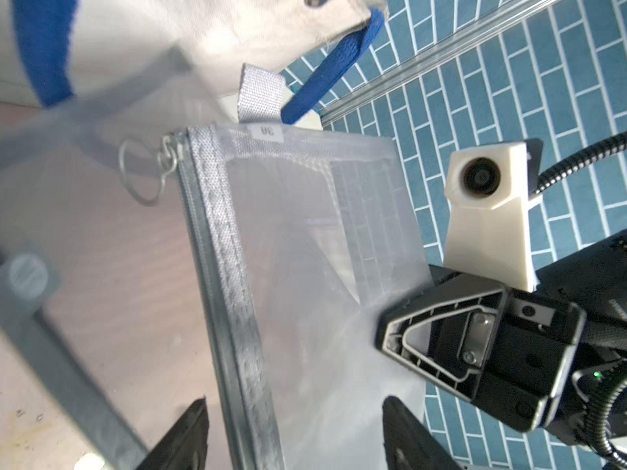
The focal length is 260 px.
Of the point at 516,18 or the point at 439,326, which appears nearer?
the point at 439,326

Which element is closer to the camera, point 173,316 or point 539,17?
point 173,316

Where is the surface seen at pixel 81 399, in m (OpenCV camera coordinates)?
(-0.160, 0.106, 0.165)

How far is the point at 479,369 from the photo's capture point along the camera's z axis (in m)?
0.140

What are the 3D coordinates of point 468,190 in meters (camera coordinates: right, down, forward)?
(0.085, -0.022, 0.153)

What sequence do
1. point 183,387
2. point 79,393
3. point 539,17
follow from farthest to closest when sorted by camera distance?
point 539,17 → point 183,387 → point 79,393

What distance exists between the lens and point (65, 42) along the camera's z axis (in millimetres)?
108

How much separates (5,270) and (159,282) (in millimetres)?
98

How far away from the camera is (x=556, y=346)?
129mm

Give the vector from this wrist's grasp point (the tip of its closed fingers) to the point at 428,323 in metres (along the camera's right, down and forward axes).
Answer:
(0.068, -0.010, 0.054)

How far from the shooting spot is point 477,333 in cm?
14.5

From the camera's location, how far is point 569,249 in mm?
570

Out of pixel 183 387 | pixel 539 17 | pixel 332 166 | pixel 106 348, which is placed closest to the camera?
pixel 332 166

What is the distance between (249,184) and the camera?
98 millimetres

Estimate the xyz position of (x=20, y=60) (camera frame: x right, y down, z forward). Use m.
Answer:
(-0.124, -0.070, 0.107)

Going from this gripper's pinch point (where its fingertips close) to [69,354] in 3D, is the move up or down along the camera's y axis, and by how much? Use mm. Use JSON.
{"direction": "down", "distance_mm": 21}

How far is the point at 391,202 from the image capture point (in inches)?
6.72

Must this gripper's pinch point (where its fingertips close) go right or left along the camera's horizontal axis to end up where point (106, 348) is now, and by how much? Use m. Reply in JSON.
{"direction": "left", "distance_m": 0.150}

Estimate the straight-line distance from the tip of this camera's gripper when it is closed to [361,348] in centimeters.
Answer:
4.4

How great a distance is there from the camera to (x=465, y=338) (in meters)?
0.149

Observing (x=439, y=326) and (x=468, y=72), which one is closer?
(x=439, y=326)

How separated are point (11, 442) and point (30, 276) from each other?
3.55 inches

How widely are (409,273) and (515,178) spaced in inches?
2.67

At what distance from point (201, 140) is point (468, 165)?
138 millimetres

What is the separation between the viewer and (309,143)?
13.2 centimetres

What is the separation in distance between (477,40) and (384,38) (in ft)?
0.708

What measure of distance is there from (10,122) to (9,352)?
0.453ft
